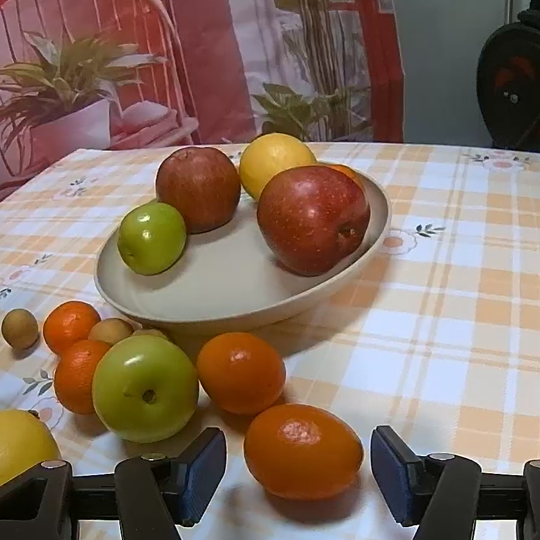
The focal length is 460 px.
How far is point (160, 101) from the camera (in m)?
0.70
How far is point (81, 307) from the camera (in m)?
0.25
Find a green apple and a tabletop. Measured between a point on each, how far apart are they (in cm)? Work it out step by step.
Green apple: pixel (152, 237), depth ~ 27.7 cm
Tabletop: pixel (533, 292), depth ~ 23.3 cm
Offset in the image plane ~ 22.9 cm
Depth offset = 27.7 - 23.3 = 4.4 cm
Total distance = sqrt(offset in the image plane**2 + depth offset**2) = sqrt(22.9**2 + 4.4**2) = 23.3 cm
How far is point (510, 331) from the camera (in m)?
0.21
